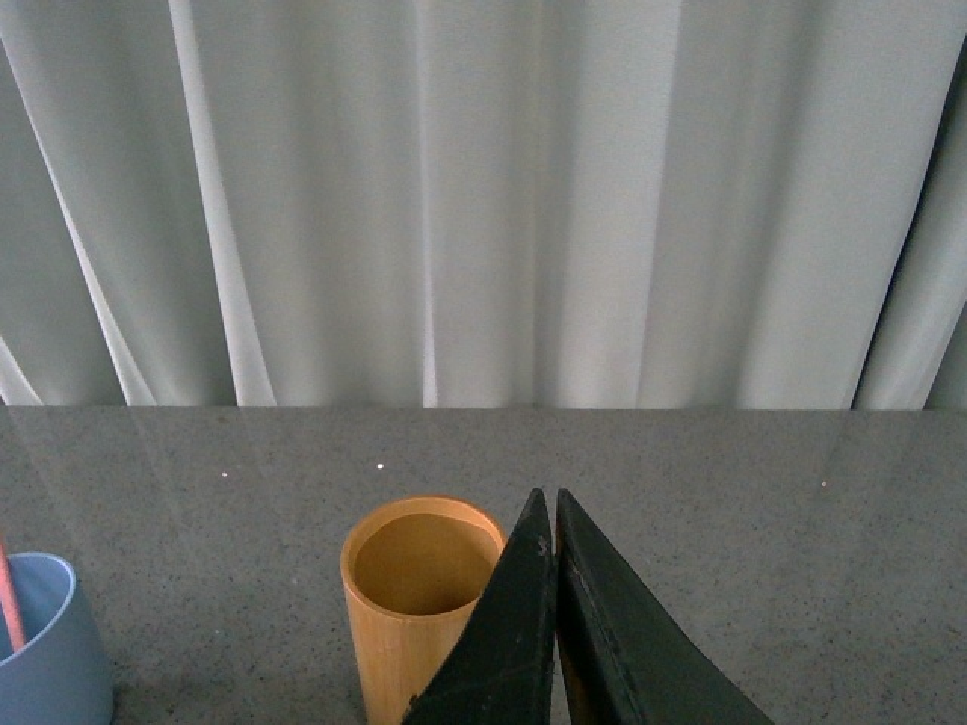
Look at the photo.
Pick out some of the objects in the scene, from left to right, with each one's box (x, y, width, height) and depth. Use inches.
1. blue cup: [0, 553, 113, 172]; 11.6 in
2. gray curtain: [0, 0, 967, 408]; 20.6 in
3. orange cup: [340, 495, 166, 230]; 13.2 in

